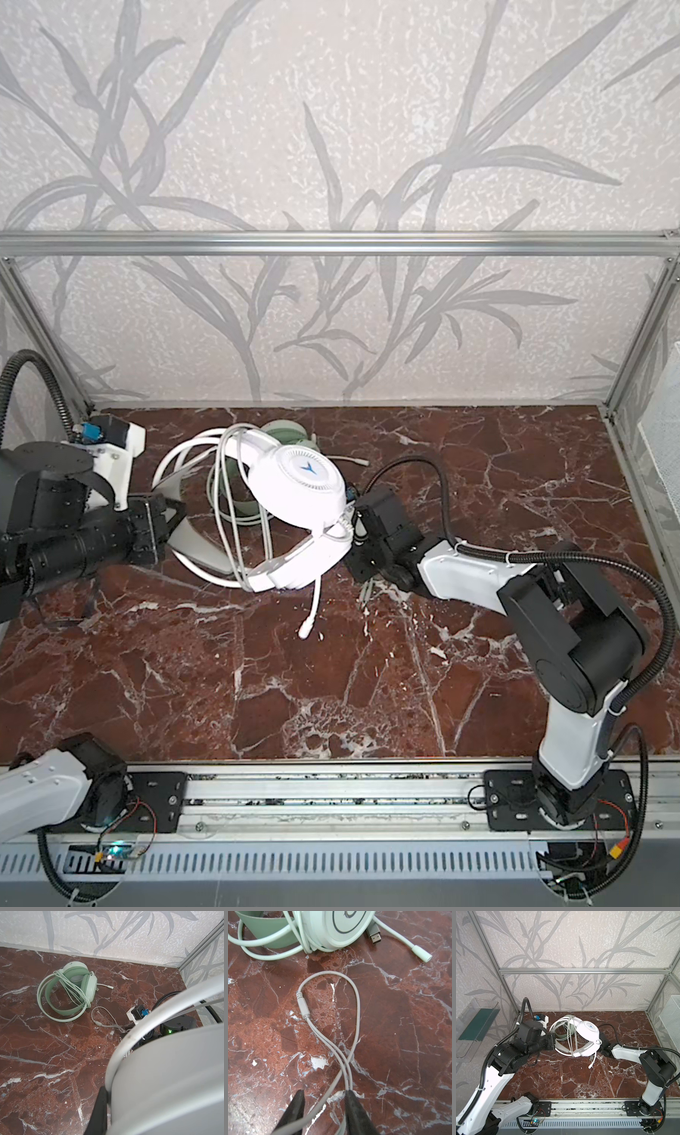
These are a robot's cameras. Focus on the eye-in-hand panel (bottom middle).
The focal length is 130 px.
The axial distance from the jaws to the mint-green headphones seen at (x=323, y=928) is 11.2 cm.
